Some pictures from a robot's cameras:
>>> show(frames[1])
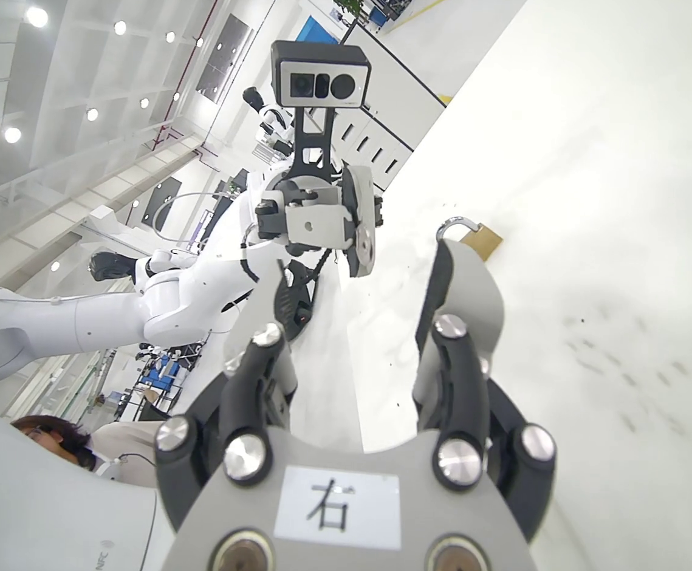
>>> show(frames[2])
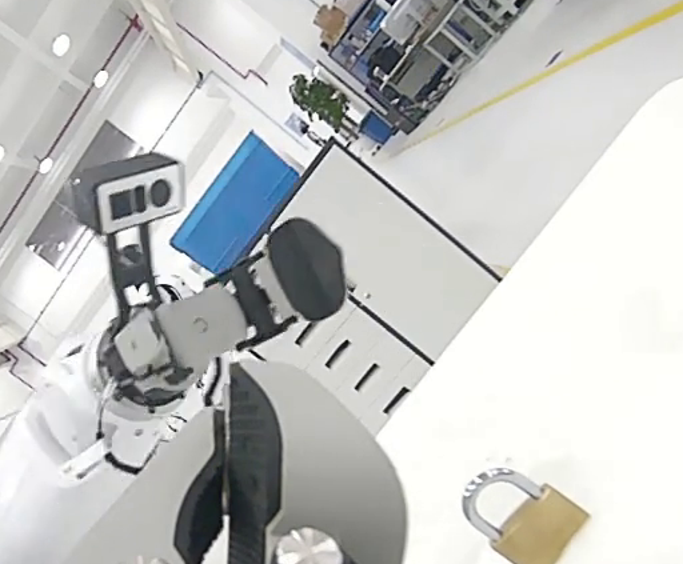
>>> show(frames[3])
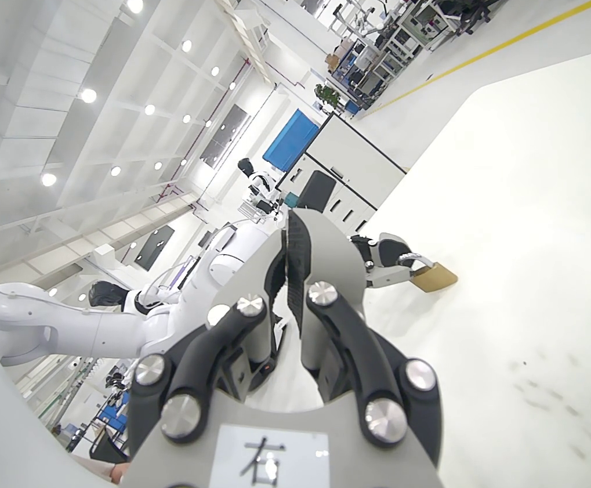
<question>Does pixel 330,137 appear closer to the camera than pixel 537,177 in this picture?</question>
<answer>no</answer>
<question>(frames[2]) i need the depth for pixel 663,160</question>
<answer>around 51.7 cm</answer>
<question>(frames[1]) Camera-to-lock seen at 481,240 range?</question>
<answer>around 25.9 cm</answer>
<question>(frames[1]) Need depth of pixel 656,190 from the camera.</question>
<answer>around 16.7 cm</answer>
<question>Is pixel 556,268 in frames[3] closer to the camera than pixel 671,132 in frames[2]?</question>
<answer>yes</answer>
